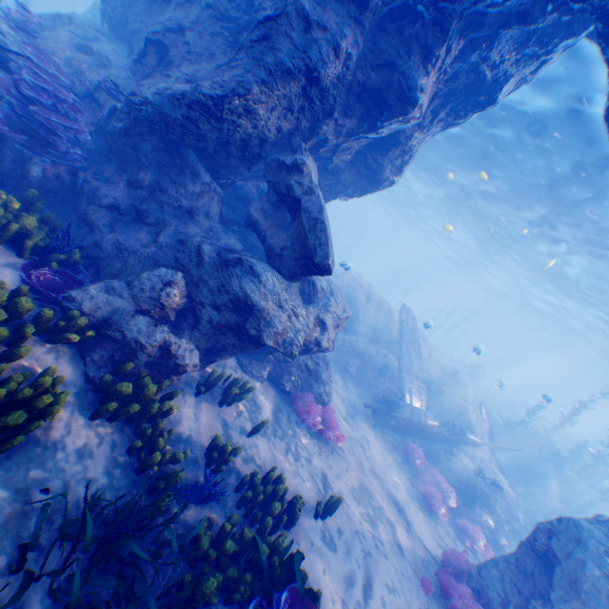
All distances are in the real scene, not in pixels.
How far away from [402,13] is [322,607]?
10.8 m

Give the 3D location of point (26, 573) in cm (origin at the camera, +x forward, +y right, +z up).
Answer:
(276, -252, -244)

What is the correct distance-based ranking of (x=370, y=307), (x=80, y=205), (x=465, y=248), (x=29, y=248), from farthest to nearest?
(x=465, y=248) > (x=370, y=307) > (x=80, y=205) > (x=29, y=248)

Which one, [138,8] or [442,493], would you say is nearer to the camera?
[138,8]

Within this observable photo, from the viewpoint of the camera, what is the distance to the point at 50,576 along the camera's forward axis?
2883 millimetres

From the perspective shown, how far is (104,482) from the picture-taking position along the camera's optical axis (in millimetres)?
4082

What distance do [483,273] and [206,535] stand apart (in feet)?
145

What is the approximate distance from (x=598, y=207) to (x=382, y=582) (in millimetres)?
17123

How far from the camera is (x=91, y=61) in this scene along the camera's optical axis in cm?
930

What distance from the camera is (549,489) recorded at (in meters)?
19.7

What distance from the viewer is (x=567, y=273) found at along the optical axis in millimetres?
21844

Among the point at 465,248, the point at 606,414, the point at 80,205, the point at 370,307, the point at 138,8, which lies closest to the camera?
the point at 80,205

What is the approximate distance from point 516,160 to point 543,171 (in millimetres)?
1387

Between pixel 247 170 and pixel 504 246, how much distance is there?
26.6 m

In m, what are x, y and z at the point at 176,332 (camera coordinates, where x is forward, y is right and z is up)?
(5.84, -2.46, -0.54)

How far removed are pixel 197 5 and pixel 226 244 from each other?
19.9 feet

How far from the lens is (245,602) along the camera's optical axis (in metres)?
4.04

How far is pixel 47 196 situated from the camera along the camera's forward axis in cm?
646

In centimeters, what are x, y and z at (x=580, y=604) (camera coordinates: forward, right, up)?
(584, 531, -576)

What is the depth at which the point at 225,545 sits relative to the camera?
4.31 m

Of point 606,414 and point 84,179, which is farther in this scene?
point 606,414

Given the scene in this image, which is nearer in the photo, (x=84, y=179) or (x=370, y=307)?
(x=84, y=179)

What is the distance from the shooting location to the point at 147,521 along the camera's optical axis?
3.98 meters
